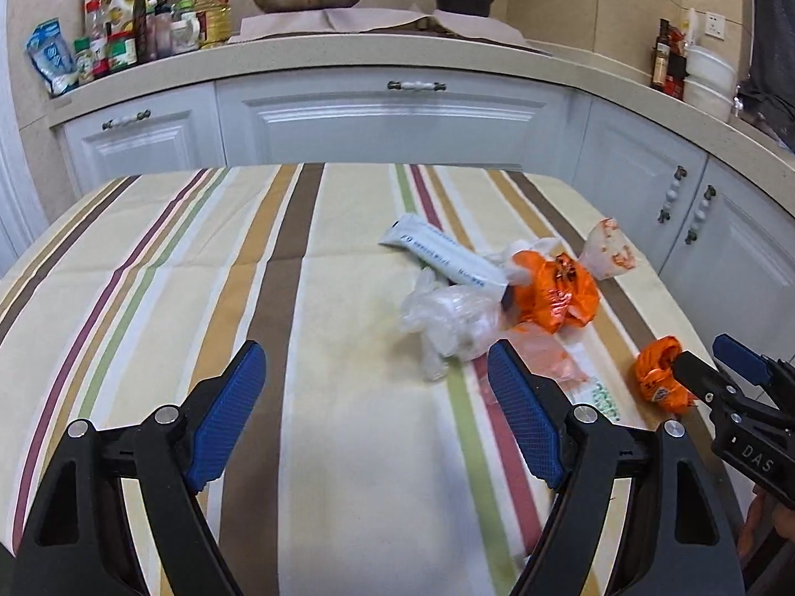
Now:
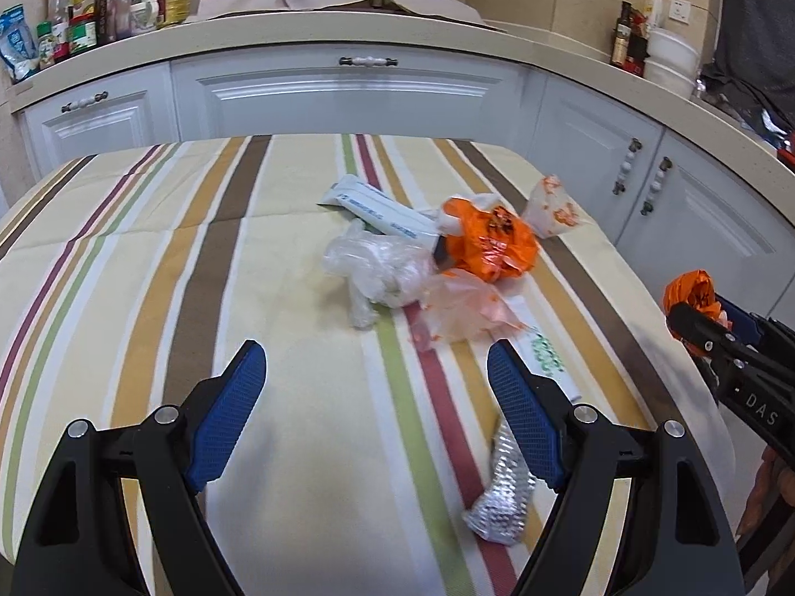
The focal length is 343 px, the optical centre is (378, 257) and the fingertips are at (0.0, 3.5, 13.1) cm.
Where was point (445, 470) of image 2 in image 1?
[509, 517]
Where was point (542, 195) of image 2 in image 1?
[600, 237]
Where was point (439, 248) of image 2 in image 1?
[506, 297]
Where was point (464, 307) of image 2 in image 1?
[537, 365]
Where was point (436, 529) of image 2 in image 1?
[498, 571]
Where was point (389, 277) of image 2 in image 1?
[462, 332]
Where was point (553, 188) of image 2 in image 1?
[612, 231]
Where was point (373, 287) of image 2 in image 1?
[449, 343]
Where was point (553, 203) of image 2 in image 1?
[611, 246]
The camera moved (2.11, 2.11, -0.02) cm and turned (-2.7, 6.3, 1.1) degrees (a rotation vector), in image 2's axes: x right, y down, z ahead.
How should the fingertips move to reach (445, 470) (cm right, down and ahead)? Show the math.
Match in image 1: (509, 517)
Lens distortion: too large to triangulate
Depth ≈ 13.5 cm
Right of the camera ≈ 3.1 cm
Down from the camera ≈ 9.9 cm
Offset = (right, down, depth) − fingertips = (3.1, 9.9, 13.5) − (0.0, 3.5, 13.1) = (3.1, 6.4, 0.4) cm
Between the fingers? no
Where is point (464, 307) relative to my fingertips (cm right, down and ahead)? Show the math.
Match in image 1: (537, 365)
Lens distortion: too large to triangulate
Depth ≈ 16.7 cm
Right of the camera = (x − centre x) × depth ÷ focal length = (464 − 378) × 16.7 ÷ 343 = 4.2 cm
Down from the camera = (y − centre y) × depth ÷ focal length = (307 − 257) × 16.7 ÷ 343 = 2.4 cm
Offset = (right, down, depth) − fingertips = (4.2, 2.4, 16.7) − (0.0, 3.5, 13.1) = (4.2, -1.1, 3.6) cm
Between the fingers? no
